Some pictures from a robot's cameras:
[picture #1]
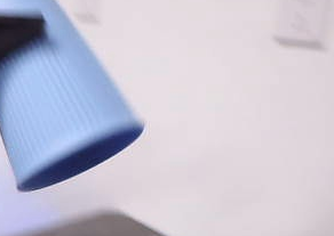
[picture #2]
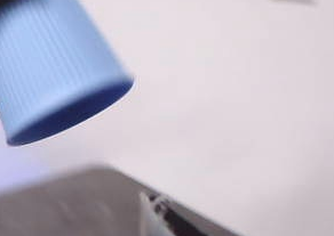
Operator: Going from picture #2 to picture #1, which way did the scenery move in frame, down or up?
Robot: down
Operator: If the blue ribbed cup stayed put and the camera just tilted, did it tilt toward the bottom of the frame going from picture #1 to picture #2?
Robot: yes
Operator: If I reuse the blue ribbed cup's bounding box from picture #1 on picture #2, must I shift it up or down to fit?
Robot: up
